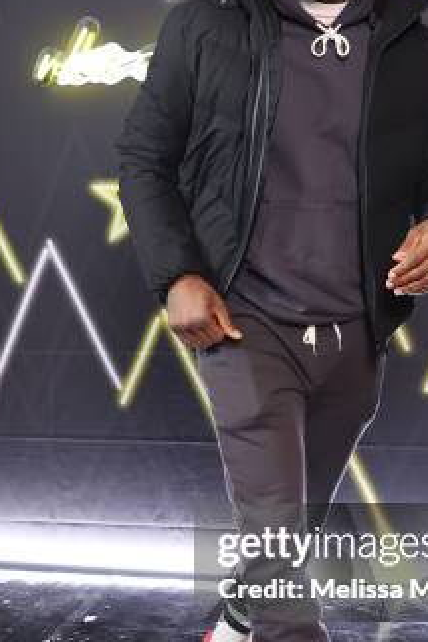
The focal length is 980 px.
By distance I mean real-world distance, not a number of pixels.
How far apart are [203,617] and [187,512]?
42cm

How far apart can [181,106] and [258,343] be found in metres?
0.43

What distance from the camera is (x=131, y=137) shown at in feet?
5.72

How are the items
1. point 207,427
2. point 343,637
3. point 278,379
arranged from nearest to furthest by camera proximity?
point 278,379
point 343,637
point 207,427

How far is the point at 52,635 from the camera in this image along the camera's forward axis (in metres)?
2.54

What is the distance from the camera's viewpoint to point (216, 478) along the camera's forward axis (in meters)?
2.95

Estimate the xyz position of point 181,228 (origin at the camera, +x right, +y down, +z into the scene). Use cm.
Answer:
(-5, -15, 167)

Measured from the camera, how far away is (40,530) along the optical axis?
10.2ft

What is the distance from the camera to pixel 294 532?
165cm

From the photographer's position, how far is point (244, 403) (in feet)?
5.43

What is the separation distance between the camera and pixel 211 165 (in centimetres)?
175

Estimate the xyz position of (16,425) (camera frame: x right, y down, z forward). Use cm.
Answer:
(-61, 33, 311)

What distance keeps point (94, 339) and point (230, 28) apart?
1468 millimetres

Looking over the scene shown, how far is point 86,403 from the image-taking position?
9.97 feet

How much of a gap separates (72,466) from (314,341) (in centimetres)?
156

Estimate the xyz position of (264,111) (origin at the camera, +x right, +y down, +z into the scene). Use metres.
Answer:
(0.09, -0.35, 1.67)

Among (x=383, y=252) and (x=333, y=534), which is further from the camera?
(x=333, y=534)

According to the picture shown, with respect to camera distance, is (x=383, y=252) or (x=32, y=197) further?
(x=32, y=197)

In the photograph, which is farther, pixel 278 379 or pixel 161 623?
pixel 161 623

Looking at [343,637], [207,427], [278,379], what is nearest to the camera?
[278,379]

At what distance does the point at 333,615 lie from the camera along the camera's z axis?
2652 mm

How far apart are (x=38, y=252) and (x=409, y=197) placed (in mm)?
1538

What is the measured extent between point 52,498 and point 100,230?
0.85 m
